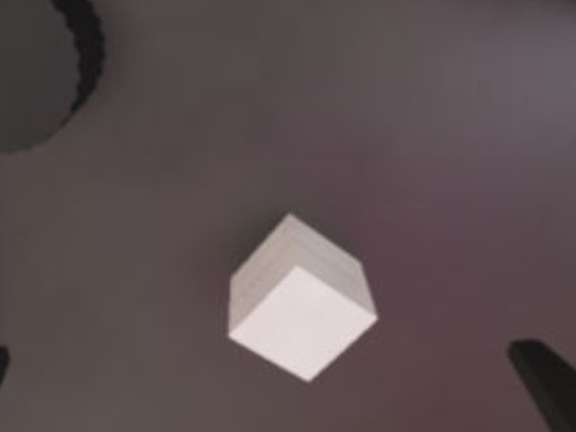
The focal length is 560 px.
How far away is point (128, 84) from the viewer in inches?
5.21

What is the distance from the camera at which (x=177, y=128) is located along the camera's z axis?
139 millimetres

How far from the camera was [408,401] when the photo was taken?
0.620 ft

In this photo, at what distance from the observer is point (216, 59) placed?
131mm

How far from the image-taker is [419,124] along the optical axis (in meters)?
0.143

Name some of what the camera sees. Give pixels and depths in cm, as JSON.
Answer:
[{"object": "cube", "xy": [299, 299], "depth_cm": 13.3}, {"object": "cap", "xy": [8, 59], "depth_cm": 10.5}]

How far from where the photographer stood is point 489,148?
14.7 centimetres

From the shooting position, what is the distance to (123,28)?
0.126m
